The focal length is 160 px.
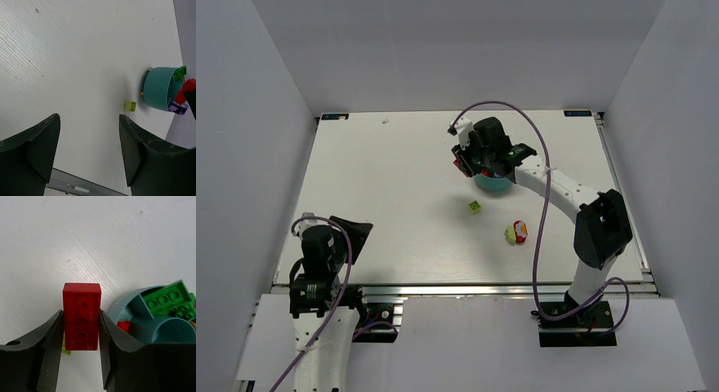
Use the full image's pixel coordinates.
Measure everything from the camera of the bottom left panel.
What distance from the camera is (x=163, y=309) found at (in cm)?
23.6

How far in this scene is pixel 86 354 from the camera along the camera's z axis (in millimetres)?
306

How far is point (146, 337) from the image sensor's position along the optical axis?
21.8cm

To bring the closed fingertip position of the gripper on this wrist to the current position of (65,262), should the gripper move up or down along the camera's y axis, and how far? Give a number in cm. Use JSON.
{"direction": "up", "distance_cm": 7.9}

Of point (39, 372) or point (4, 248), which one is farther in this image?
point (4, 248)

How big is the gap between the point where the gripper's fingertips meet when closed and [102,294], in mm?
168

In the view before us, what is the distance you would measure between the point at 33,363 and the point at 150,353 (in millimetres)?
47

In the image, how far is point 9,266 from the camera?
0.953 feet

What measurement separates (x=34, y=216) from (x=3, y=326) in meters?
0.218

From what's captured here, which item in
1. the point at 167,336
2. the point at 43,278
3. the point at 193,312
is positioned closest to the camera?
the point at 193,312

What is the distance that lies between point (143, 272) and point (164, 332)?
0.122 metres

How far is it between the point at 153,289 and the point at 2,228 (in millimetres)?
292

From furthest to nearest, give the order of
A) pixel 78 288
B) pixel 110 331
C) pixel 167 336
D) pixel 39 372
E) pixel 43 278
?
pixel 43 278
pixel 167 336
pixel 78 288
pixel 110 331
pixel 39 372

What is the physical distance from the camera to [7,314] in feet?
0.942

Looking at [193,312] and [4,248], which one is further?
[4,248]

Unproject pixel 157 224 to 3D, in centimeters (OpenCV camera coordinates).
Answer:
(12.3, -14.3, 33.6)

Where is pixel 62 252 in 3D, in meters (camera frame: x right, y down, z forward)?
(-0.069, -0.081, 0.306)

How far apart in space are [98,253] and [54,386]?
0.258 meters

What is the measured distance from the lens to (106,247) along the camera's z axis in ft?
1.046

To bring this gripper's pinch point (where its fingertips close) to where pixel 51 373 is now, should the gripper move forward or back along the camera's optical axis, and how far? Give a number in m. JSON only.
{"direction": "back", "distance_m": 0.056}

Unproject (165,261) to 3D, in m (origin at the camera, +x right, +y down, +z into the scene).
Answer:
(0.138, -0.067, 0.336)

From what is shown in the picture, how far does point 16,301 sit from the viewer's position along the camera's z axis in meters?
0.290

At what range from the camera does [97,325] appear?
149mm

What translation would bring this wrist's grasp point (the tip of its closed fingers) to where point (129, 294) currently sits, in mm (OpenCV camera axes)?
(65, -18, 112)

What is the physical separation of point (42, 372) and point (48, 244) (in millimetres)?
274

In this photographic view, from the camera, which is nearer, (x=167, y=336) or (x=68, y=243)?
(x=167, y=336)

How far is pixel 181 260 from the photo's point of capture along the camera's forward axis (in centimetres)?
34.1
